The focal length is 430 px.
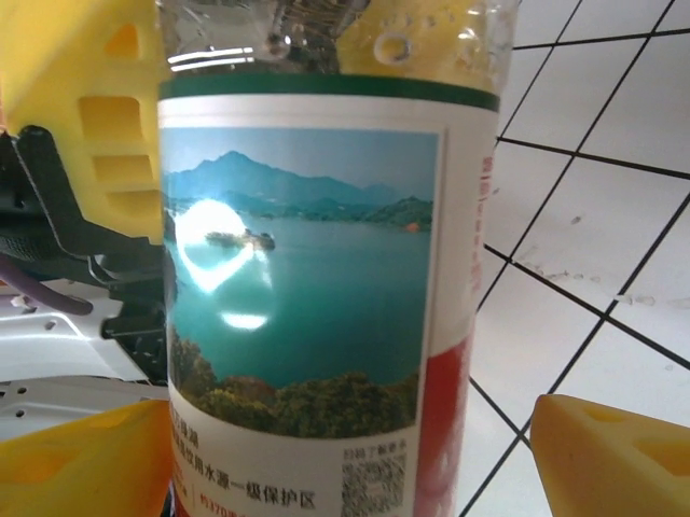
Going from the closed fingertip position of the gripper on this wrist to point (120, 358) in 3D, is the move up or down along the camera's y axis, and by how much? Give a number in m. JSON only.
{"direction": "down", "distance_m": 0.023}

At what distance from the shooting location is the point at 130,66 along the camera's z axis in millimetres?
63

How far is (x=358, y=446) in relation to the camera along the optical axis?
0.06 meters

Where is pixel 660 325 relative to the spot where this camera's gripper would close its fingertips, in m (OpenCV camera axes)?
(0.183, 0.002, 0.154)

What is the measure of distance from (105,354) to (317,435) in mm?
241

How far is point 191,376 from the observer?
0.07 metres

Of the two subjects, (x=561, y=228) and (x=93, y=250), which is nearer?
(x=93, y=250)

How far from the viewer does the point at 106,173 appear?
0.252 feet

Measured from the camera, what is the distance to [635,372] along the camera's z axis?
0.25m

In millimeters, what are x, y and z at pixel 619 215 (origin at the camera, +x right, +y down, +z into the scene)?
(191, -33, 293)

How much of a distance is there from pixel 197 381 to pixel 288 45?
0.163 ft

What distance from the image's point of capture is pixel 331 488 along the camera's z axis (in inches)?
2.51

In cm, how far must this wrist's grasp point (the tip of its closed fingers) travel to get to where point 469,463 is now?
27.9

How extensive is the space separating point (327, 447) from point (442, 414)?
0.02 m

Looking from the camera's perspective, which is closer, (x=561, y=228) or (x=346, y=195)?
(x=346, y=195)

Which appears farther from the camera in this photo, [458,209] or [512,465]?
[512,465]

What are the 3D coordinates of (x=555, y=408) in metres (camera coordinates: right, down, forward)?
(0.041, 0.029, 0.083)

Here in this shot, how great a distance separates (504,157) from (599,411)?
376 mm

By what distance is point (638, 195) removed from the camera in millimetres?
286

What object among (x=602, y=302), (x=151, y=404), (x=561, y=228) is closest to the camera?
(x=151, y=404)

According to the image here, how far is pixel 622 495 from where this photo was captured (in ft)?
0.21

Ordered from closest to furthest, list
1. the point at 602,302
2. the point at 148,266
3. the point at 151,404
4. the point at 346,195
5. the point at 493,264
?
the point at 346,195 < the point at 151,404 < the point at 148,266 < the point at 602,302 < the point at 493,264

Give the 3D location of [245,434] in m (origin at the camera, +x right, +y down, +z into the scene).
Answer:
(-0.015, 0.026, 0.063)

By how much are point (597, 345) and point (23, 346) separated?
35.6cm

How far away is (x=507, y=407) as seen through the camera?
31.5cm

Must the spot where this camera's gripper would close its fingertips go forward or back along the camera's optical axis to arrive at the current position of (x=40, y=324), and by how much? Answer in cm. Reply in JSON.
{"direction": "forward", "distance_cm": 15.5}

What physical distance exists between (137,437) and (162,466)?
0.046 ft
